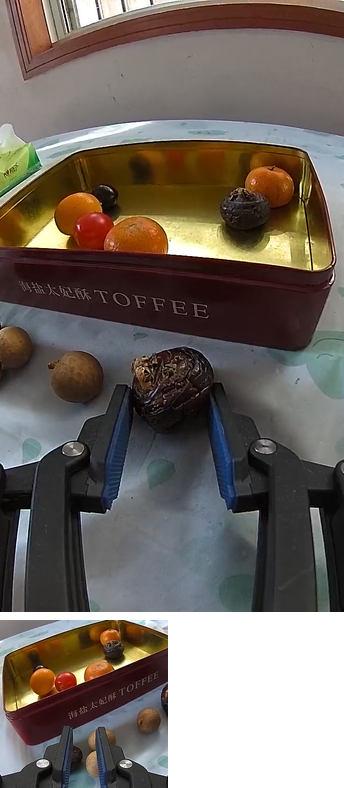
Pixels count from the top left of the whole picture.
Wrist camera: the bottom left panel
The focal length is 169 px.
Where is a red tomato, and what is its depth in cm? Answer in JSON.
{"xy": [65, 680], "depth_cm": 22.0}
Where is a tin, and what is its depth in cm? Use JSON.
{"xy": [109, 699], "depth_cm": 18.1}
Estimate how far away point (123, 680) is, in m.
0.175
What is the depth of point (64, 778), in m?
0.074
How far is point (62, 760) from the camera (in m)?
0.083
